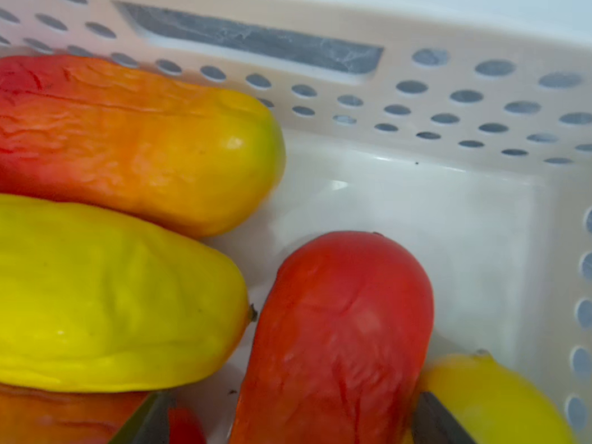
[INFO] left-right and up-down from the gripper axis to the white perforated basket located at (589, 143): Right 8.7 centimetres, up 5.2 centimetres
[INFO] the yellow mango located at (31, 293) forward distance from tips along the gripper's pointing direction: 1.1 centimetres
[INFO] the yellow mango located at (31, 293) up/down offset (gripper frame): Up 2.6 centimetres
[INFO] the white perforated basket along-axis offset from the gripper tips: 4.4 centimetres
[INFO] L/R of the yellow mango located at (31, 293) w.r.t. gripper: Left
